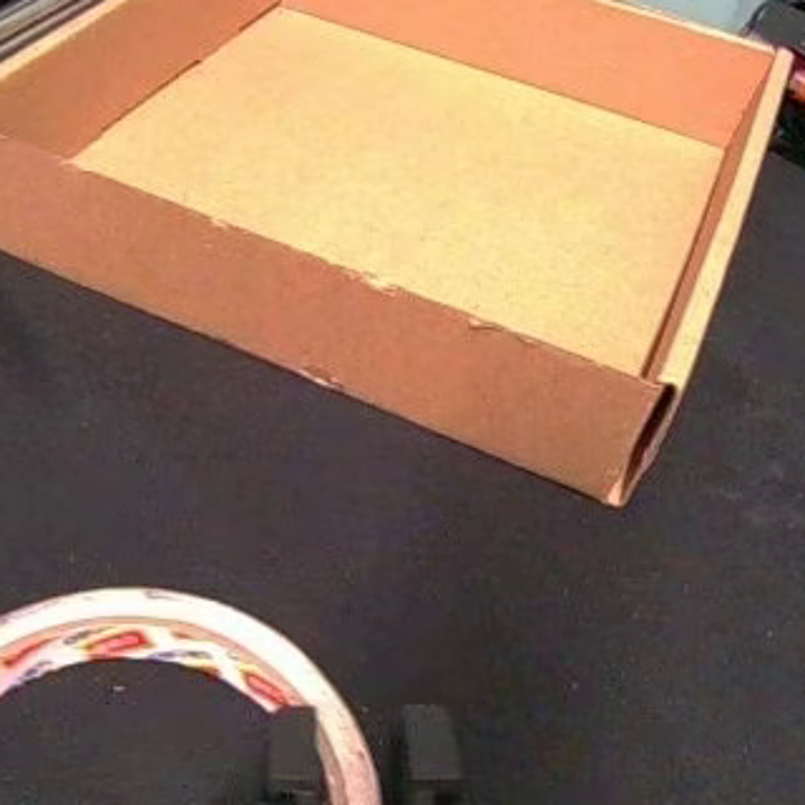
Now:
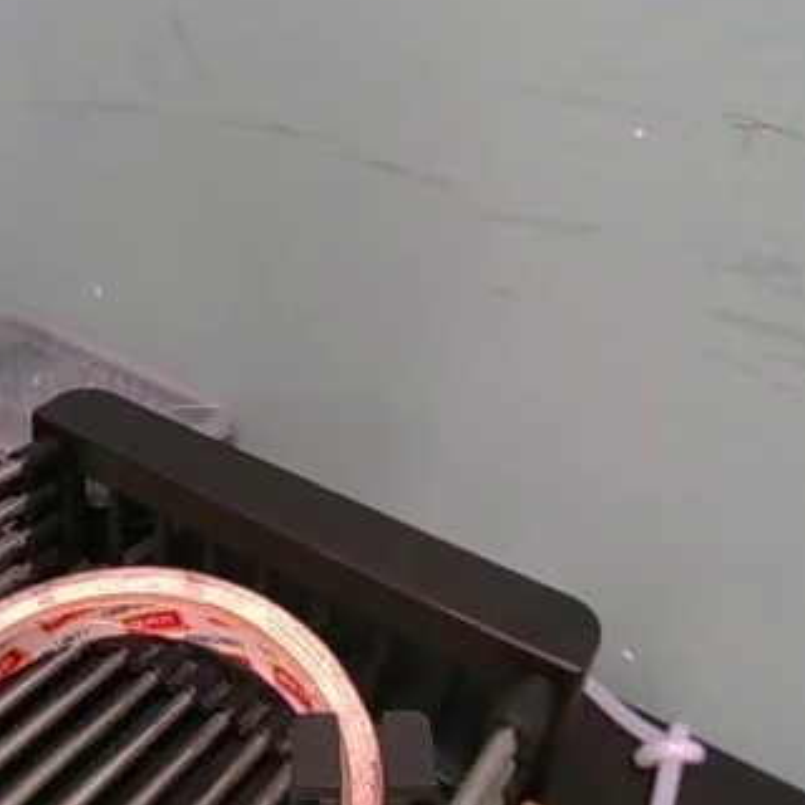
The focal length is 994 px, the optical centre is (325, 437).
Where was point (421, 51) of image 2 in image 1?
out of view
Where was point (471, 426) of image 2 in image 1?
out of view
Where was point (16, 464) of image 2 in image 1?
out of view
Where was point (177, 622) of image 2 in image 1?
moved
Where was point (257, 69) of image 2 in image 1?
out of view
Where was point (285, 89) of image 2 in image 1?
out of view
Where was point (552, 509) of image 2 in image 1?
out of view
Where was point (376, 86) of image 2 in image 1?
out of view
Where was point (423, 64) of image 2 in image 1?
out of view
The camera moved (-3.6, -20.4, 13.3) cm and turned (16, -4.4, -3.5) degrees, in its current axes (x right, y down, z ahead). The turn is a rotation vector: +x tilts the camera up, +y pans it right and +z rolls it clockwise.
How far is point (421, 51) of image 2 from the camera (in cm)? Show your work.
In image 1: out of view, so can't triangulate
Estimated depth ≈ 35.0 cm
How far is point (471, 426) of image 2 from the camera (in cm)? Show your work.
In image 1: out of view, so can't triangulate
Estimated depth ≈ 39.6 cm
